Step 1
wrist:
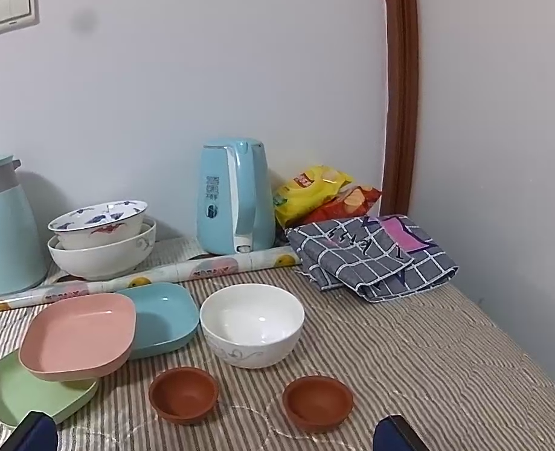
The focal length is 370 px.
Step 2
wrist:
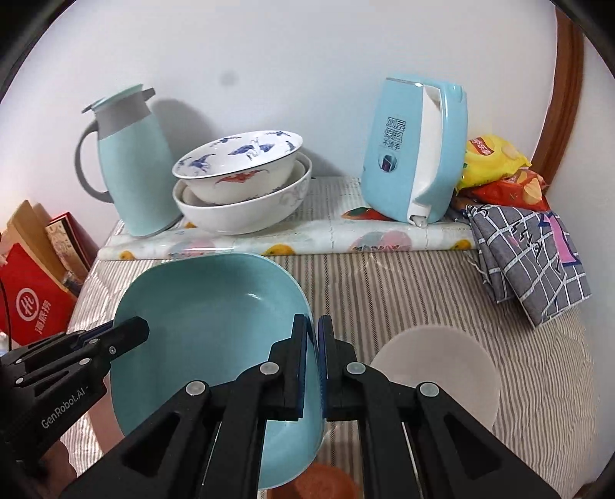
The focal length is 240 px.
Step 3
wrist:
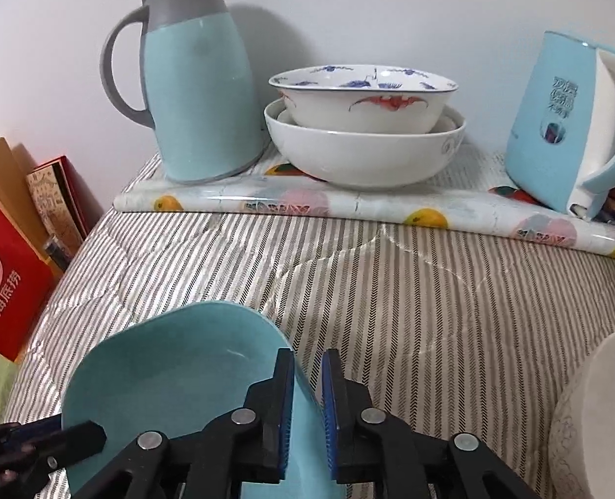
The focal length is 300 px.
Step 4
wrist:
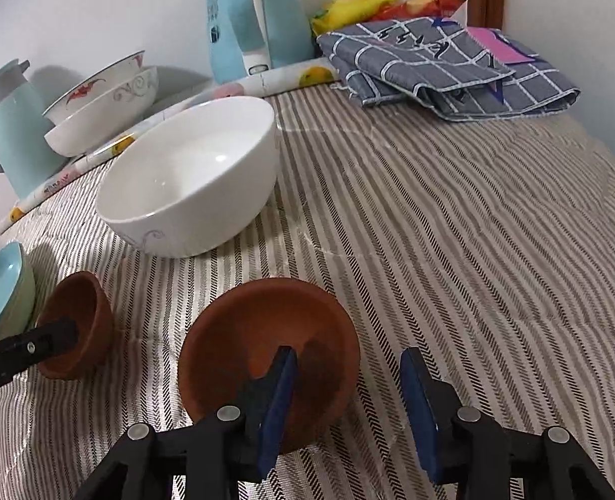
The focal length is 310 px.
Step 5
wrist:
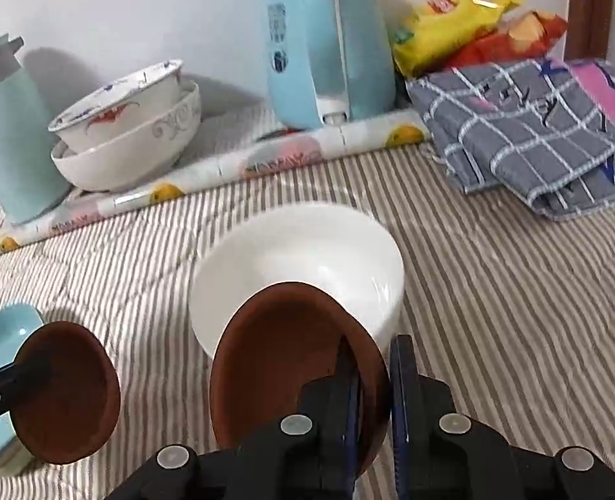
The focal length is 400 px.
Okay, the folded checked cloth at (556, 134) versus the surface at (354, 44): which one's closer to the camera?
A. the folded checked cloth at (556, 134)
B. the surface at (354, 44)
A
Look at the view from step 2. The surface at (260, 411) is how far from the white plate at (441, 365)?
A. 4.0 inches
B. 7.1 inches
B
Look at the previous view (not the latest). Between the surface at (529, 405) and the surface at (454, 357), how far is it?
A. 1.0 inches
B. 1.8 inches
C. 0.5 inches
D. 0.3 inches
B
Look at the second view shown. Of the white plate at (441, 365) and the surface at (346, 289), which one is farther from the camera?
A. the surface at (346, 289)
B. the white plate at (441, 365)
A
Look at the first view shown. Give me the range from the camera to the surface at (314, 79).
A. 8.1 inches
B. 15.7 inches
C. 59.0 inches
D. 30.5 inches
D
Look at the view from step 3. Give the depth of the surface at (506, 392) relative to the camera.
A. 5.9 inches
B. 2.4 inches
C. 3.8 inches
A
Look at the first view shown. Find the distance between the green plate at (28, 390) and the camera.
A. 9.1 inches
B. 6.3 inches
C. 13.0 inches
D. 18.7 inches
C
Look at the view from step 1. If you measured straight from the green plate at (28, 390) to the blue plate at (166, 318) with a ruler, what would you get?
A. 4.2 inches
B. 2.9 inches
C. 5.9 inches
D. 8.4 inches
D
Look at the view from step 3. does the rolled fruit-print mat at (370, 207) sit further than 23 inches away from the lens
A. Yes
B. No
B
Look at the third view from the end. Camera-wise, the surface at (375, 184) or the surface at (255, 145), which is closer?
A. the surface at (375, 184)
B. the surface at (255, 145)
A
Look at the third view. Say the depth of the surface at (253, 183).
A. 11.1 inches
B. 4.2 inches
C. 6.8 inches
A
